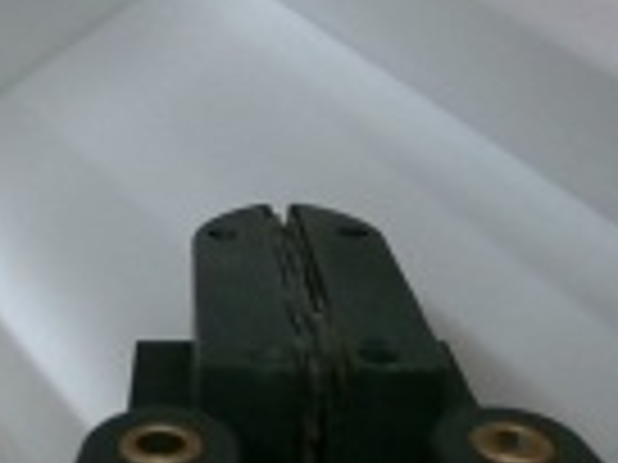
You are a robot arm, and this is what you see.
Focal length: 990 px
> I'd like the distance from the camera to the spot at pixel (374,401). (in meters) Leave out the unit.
0.072
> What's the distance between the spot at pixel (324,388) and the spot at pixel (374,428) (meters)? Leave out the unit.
0.005
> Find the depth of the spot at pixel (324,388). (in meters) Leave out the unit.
0.074
